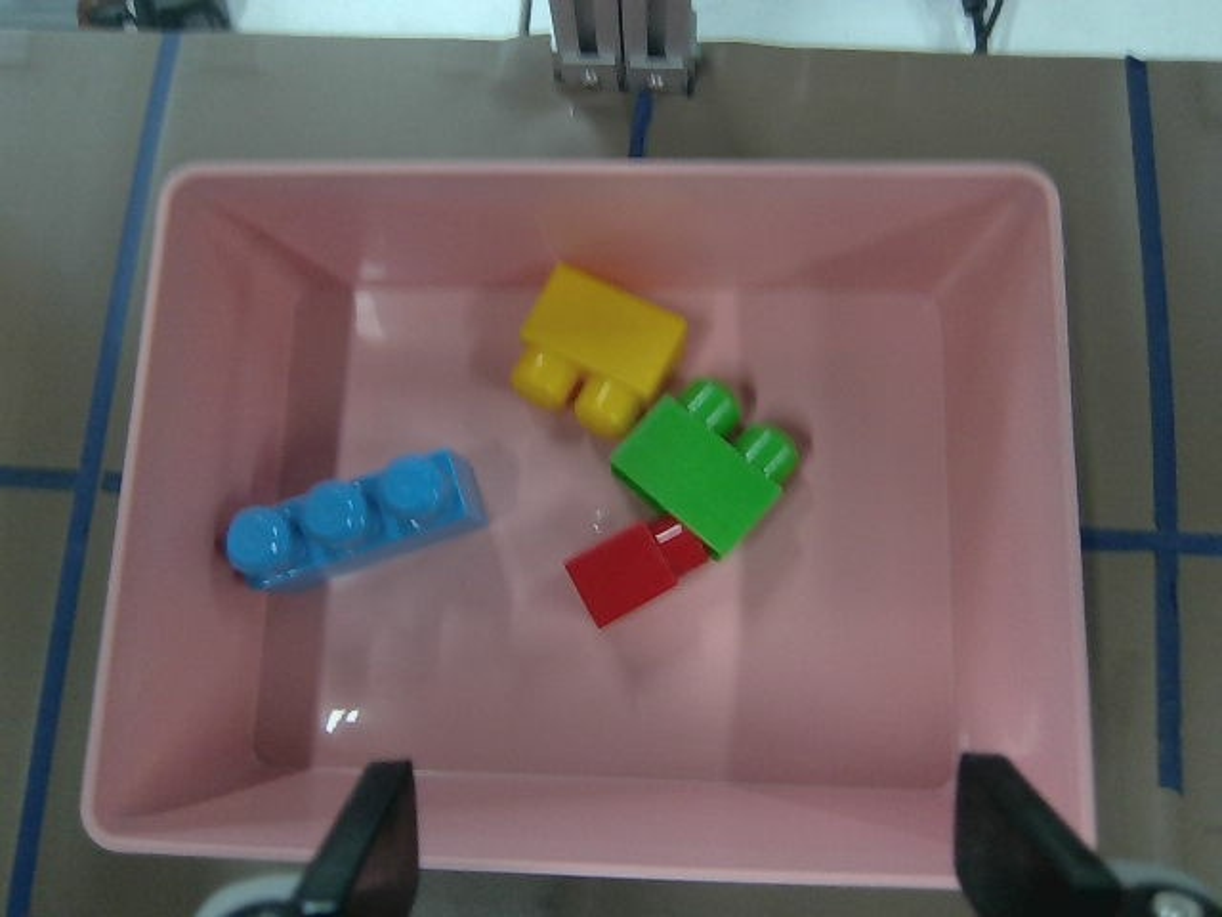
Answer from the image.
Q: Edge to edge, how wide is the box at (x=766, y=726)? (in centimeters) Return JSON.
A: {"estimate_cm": 32.1}
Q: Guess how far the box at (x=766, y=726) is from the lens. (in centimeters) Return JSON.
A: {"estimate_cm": 38.1}
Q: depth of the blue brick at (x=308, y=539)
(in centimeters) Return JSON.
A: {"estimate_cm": 35.8}
